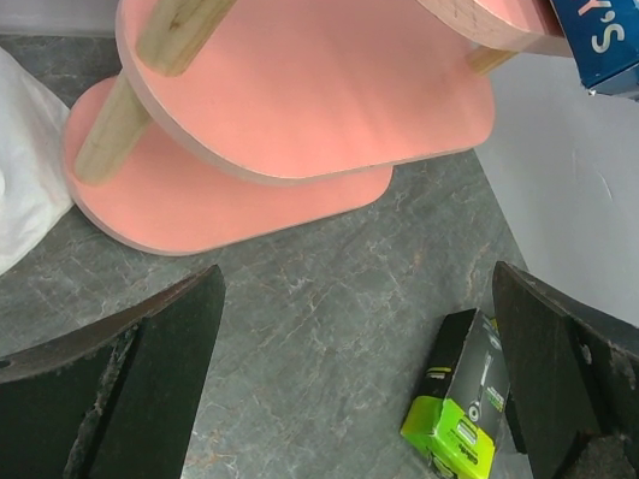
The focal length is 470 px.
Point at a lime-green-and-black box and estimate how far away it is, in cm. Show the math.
Position in the image: (457, 406)
Opposite edges: (440, 476), (477, 309)
Apparent size = √((477 − 440)² + (476 − 309)²) = 171 px
Physical size ≈ 20.1 cm
Depth = focal length × physical size ÷ apparent size = 470 × 20.1 ÷ 171 = 55.2 cm
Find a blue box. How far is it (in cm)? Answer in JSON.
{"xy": [621, 1], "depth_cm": 18.6}
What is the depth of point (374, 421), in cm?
51.8
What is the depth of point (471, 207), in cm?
78.5
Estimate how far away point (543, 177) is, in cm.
81.0
